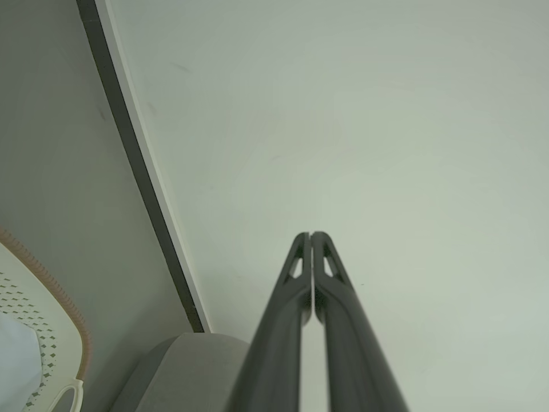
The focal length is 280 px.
Taking depth into account, the basket located at (24, 269) and point (124, 381) are 48.6 centimeters apart.
In camera coordinates, the basket located at (24, 269) has a depth of 35.8 centimeters.
Point (124, 381) lies at roughly 68.9 centimeters from the camera.
The camera sees point (440, 206) at a depth of 66.9 centimeters.
From the lens, point (35, 76) is about 52.1 centimeters away.
Measured from the camera, the farther of point (492, 384) and point (449, 143) is point (492, 384).
The estimated distance from point (492, 384) to point (35, 76) is 159.6 centimeters.
